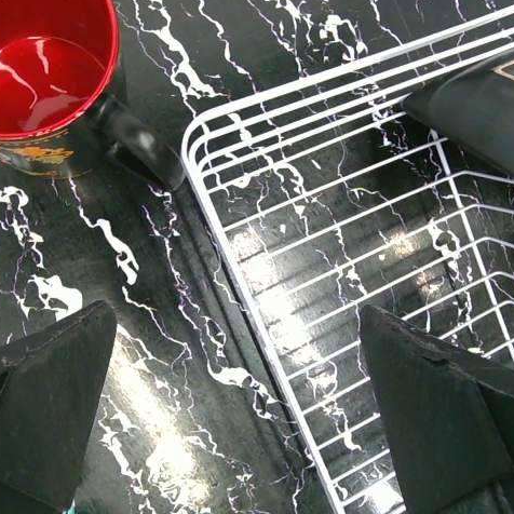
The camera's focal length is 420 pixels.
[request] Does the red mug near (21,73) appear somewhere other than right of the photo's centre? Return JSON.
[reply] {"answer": "yes"}
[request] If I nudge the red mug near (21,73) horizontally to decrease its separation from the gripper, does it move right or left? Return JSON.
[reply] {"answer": "right"}
